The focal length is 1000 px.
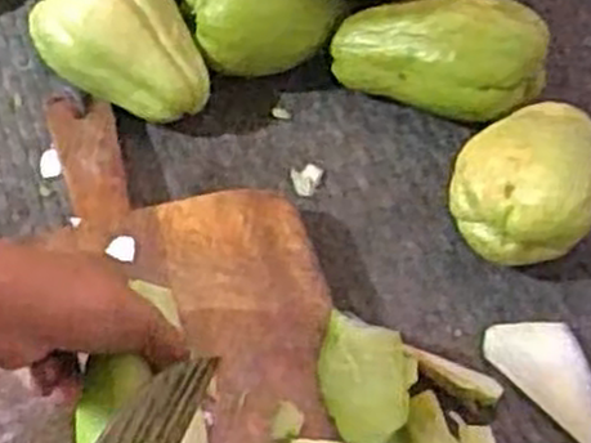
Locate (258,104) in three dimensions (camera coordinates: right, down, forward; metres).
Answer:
(-0.026, -0.081, 0.692)

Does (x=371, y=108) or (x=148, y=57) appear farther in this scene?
(x=371, y=108)

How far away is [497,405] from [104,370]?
0.243 metres

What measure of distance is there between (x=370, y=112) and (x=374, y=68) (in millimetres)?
43

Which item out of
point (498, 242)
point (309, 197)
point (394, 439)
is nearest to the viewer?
point (394, 439)

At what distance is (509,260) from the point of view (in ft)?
1.954

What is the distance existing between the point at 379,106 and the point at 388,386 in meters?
0.231

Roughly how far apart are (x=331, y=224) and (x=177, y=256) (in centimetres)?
11.0

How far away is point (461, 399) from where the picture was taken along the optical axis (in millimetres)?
584

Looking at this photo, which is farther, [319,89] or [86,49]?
[319,89]

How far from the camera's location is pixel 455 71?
64.1cm

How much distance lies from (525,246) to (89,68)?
0.290m

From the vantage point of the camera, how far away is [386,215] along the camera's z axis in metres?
0.655

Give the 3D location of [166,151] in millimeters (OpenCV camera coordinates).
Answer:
(-86, -47, 662)

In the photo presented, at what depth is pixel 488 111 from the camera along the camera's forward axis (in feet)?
2.128

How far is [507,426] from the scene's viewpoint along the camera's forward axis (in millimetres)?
577

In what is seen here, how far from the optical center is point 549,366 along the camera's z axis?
58.6 cm

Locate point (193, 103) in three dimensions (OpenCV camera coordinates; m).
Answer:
(-0.066, -0.076, 0.642)

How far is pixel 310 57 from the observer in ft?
2.251

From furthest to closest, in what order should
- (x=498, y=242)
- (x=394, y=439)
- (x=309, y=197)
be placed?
1. (x=309, y=197)
2. (x=498, y=242)
3. (x=394, y=439)

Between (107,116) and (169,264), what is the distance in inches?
4.85

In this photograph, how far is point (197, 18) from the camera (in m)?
0.639
